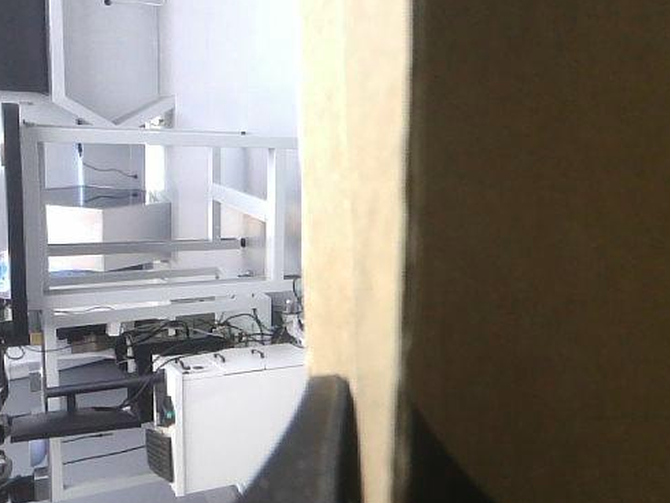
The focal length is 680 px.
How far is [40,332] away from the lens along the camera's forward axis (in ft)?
7.758

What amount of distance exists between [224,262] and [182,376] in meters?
0.870

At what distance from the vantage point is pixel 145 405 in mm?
2484

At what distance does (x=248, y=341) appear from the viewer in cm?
272.4

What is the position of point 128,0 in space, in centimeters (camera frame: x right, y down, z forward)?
(-108.2, -131.6, 359.6)

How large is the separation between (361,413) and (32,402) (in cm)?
276.1

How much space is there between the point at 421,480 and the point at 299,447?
1.8cm

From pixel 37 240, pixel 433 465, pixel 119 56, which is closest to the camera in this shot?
pixel 433 465

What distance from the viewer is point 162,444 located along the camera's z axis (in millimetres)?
2421

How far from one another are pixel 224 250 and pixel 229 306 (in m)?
0.453

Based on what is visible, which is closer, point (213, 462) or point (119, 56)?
point (213, 462)

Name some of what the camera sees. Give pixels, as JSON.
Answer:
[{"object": "board", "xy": [576, 225]}]

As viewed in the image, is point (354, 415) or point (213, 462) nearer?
point (354, 415)

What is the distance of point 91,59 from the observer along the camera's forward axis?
3554mm

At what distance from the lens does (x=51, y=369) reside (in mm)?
2374

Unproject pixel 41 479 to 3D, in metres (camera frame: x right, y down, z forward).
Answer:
(-1.059, 0.824, 2.512)

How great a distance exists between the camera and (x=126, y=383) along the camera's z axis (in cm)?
243.4

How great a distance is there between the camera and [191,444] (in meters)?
2.345
